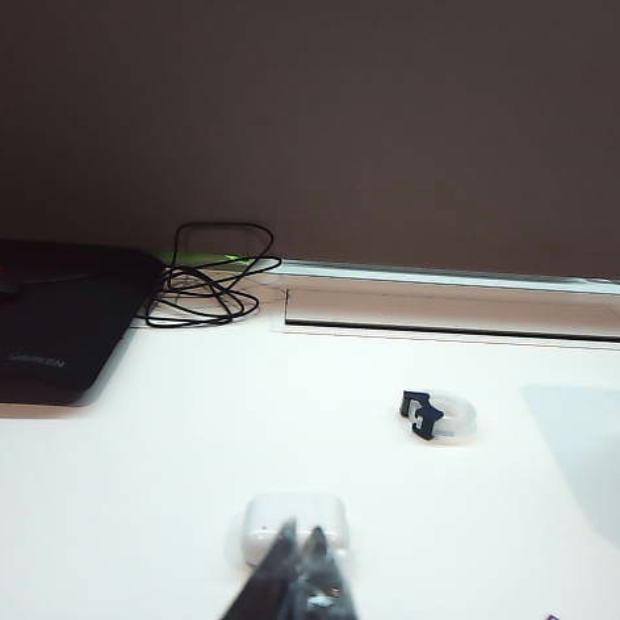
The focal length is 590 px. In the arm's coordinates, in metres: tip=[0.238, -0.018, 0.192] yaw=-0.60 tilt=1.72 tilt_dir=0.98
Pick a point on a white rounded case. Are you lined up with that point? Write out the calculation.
White rounded case: pixel (294, 509)
Spot straight below the gripper: below the picture
Gap right in the picture ≈ -0.017 m
Gap up in the picture ≈ 0.188 m
Picture right, in the arm's axes = (cos(yaw), sin(yaw)) = (cos(-0.60), sin(-0.60)) = (0.825, -0.565)
Picture up, in the arm's axes = (-sin(yaw), cos(yaw)) = (0.565, 0.825)
Move = gap right · picture right + gap up · picture up = -0.017 · (0.825, -0.565) + 0.188 · (0.565, 0.825) = (0.092, 0.165) m
Goal = tip + move = (0.238, -0.018) + (0.092, 0.165) = (0.330, 0.147) m
Length of the move = √(0.092² + 0.165²) = 0.189 m
Lined up (within 0.02 m)? 0.189 ≥ 0.02, so no
